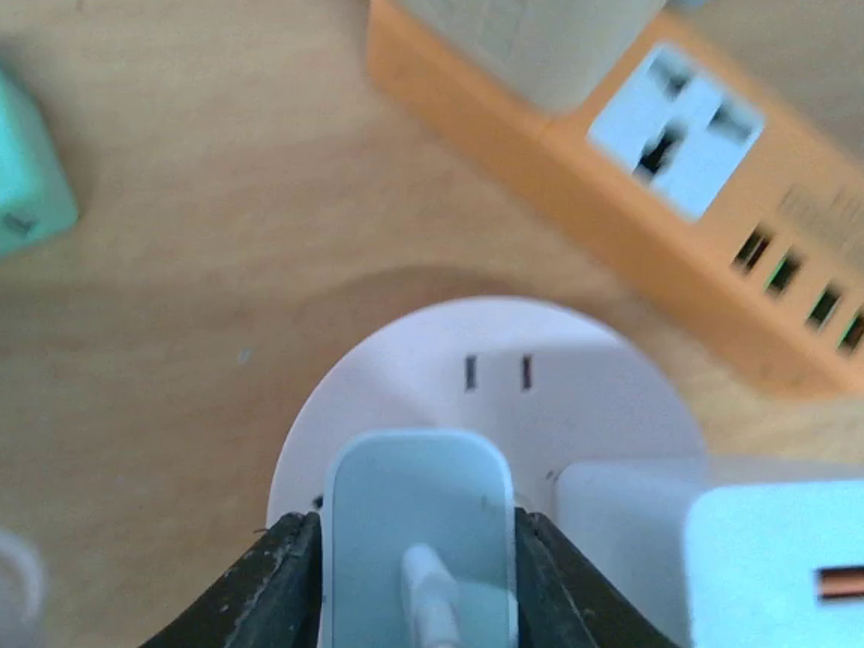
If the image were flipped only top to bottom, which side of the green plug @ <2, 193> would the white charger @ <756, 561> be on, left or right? right
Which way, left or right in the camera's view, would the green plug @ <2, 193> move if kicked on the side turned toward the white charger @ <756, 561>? left
